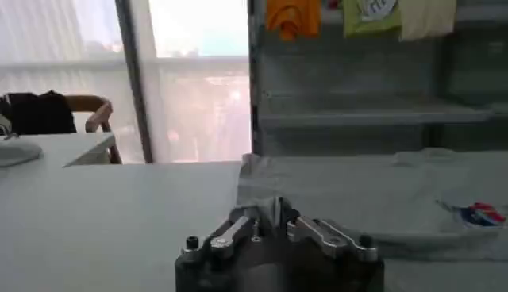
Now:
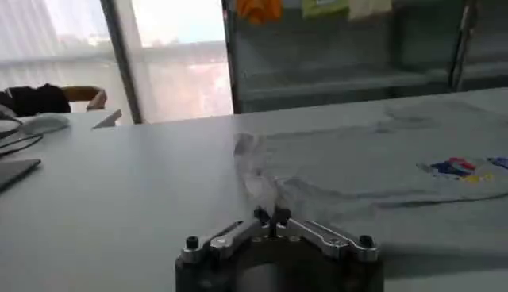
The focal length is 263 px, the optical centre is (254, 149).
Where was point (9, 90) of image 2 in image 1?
[8, 96]
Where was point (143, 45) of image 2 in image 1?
[158, 54]
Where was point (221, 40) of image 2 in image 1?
[245, 55]
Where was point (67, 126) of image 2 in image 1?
[39, 157]
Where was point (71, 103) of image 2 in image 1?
[73, 113]
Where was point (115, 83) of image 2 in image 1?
[125, 95]
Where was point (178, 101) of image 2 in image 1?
[191, 119]
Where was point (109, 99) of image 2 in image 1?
[115, 112]
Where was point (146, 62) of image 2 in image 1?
[160, 73]
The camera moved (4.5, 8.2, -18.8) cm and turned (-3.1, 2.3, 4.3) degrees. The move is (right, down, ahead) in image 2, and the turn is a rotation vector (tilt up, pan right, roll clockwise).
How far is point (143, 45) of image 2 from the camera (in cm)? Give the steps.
In image 1: (158, 54)
Lens distortion: small
With the camera's turn undone = (158, 54) rotated by (3.1, -2.3, -4.3) degrees = (136, 44)
Shift in x = 136 − 143 = -7 px, too small to triangulate
Depth by eye ≈ 165.2 cm
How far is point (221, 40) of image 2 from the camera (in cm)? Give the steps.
In image 1: (245, 55)
Lens distortion: small
With the camera's turn undone = (245, 55) rotated by (3.1, -2.3, -4.3) degrees = (226, 40)
Shift in x = 226 − 221 = 5 px, too small to triangulate
Depth by eye ≈ 163.1 cm
